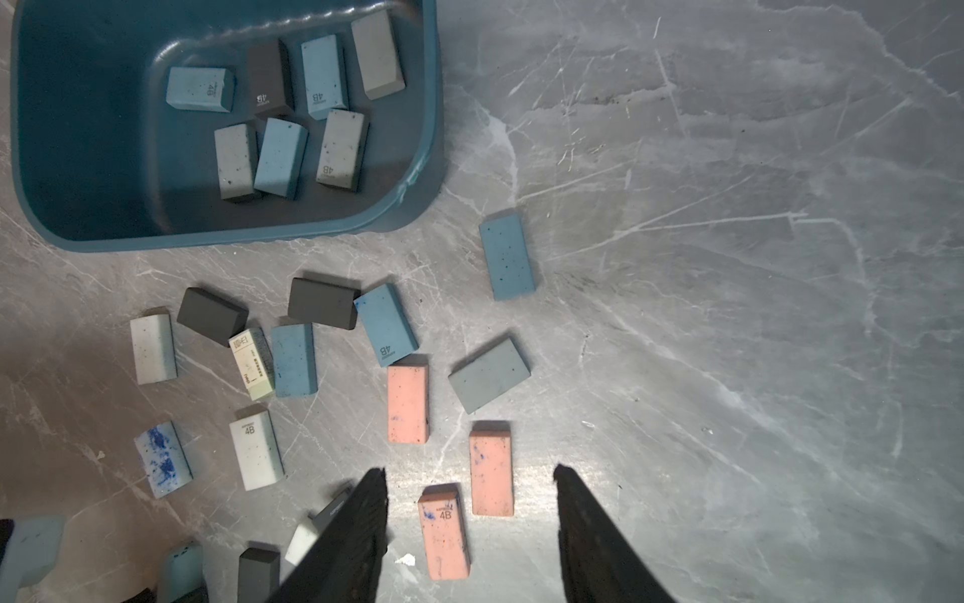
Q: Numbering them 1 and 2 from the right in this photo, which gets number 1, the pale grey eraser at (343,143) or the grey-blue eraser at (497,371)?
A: The grey-blue eraser
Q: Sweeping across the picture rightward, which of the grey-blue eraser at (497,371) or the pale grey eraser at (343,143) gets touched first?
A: The pale grey eraser
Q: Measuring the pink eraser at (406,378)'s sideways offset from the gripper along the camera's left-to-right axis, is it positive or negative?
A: Negative
